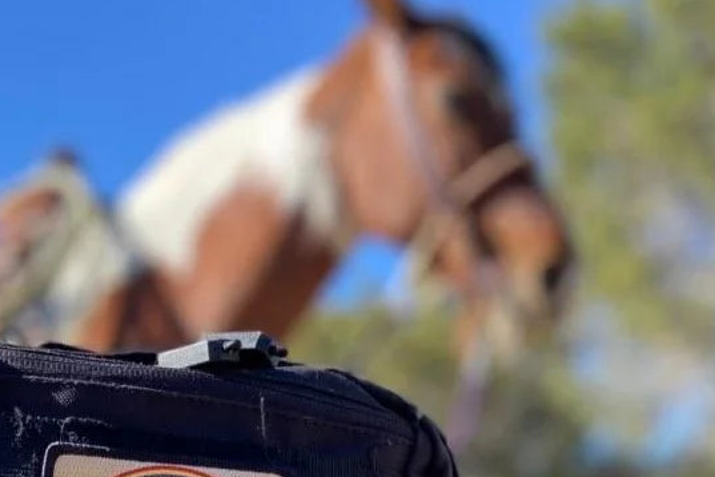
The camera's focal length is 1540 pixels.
**Along the viewing direction, how far away is the horse at (x=228, y=224)? (Unit: metres)**
about 2.58 meters

**The spot at pixel (x=95, y=409): less than 3 meters from camera?**
yes

**Does the bridle lie beyond 2 meters of the camera?**
yes

**I'd like to know the distance between the horse at (x=228, y=224) and the bridle at (x=448, y=223). (Unit: metres)**
about 0.43 meters

